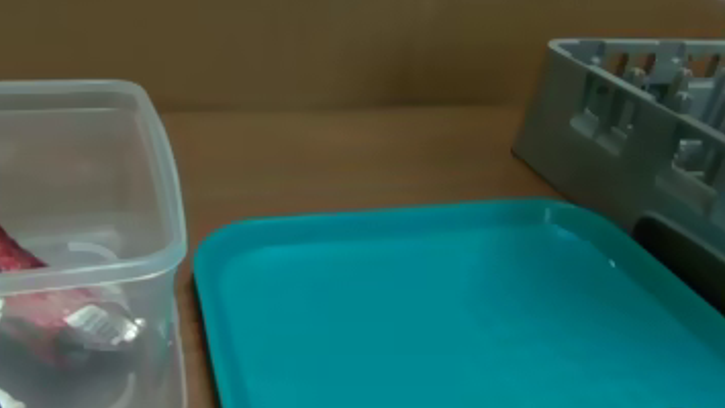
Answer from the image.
From where this photo was taken, how far away is the rack @ <697, 139>? Tell me briefly.
It's roughly 450 mm from the lens.

How far away does the spot at pixel <413, 390> sit from the point where this was shot? Tell me briefly.
I'd say 338 mm.

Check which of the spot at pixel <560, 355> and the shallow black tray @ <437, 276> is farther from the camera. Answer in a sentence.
I don't see any shallow black tray in this image.

Can the camera see the teal tray right now?
Yes.

